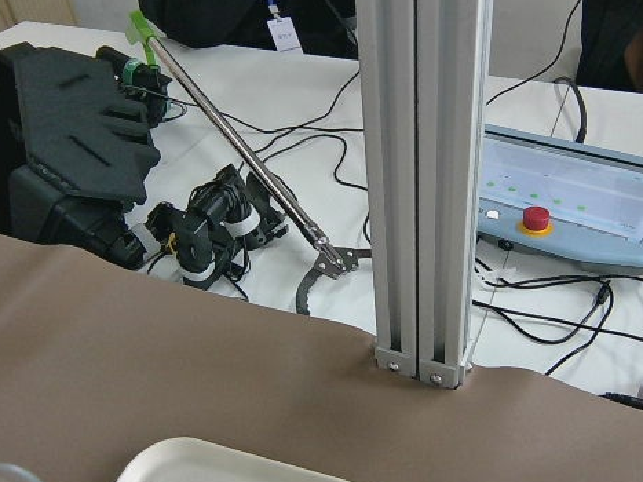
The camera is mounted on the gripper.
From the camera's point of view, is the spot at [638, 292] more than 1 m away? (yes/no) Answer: No.
